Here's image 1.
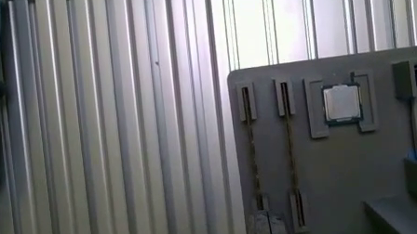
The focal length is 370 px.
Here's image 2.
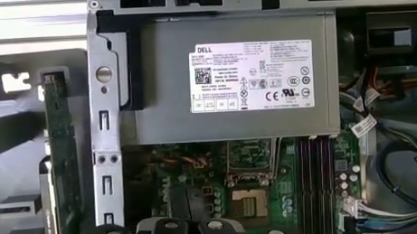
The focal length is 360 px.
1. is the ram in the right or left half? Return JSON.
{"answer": "left"}
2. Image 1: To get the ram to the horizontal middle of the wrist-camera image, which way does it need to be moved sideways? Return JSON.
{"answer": "left"}
